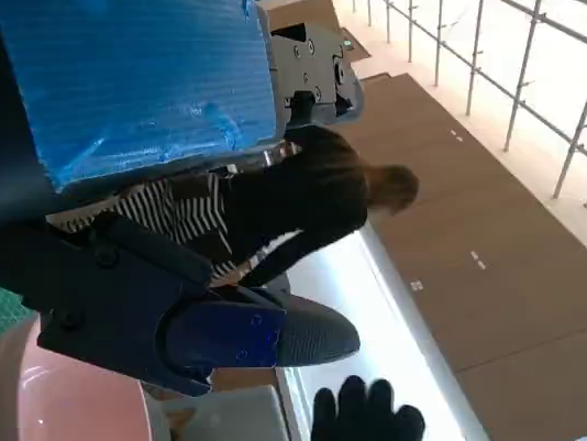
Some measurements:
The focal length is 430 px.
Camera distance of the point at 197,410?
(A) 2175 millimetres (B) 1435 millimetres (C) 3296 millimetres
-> B
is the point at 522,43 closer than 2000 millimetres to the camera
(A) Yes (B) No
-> B
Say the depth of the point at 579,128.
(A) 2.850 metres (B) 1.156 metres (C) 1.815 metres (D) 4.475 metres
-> A
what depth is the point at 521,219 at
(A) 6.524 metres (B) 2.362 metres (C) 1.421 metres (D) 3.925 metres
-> B
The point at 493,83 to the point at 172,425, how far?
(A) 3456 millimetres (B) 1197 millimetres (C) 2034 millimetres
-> A
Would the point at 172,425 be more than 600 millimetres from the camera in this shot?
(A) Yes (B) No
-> A
